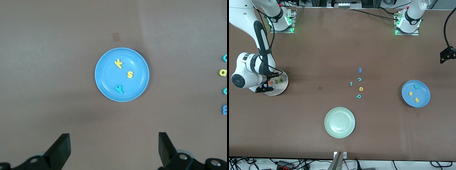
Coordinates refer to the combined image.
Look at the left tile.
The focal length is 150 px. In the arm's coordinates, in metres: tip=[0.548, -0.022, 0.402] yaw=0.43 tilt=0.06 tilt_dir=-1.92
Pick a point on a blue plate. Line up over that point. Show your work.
Blue plate: pixel (104, 68)
Going straight down, the gripper lands at: (126, 81)
Gap right in the image ≈ -0.080 m
Gap up in the image ≈ 0.054 m
Image right, in the arm's axes = (cos(yaw), sin(yaw)) = (cos(0.43), sin(0.43)) = (0.909, 0.417)
Image up, in the arm's axes = (-sin(yaw), cos(yaw)) = (-0.417, 0.909)
Move = gap right · image right + gap up · image up = -0.080 · (0.909, 0.417) + 0.054 · (-0.417, 0.909) = (-0.095, 0.016) m
New position = tip + move = (0.548, -0.022) + (-0.095, 0.016) = (0.453, -0.006) m
Distance to move = √((-0.095)² + 0.016²) = 0.096 m
Lined up to begin with (within 0.02 m)? 0.096 ≥ 0.02, so no
